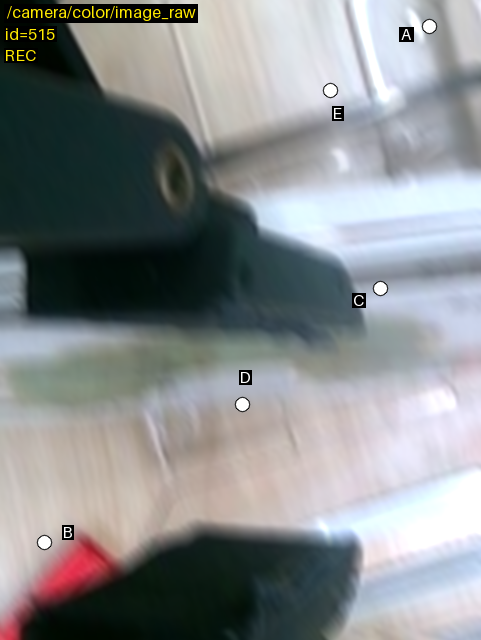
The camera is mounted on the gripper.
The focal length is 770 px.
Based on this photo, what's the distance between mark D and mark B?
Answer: Around 8.3 cm
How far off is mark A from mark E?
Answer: Around 3.8 cm
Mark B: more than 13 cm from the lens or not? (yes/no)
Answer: Yes
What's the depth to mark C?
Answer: Around 12.4 cm
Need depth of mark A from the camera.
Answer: Around 25.0 cm
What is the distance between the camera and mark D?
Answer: Around 25.8 cm
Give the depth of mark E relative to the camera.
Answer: Around 25.2 cm
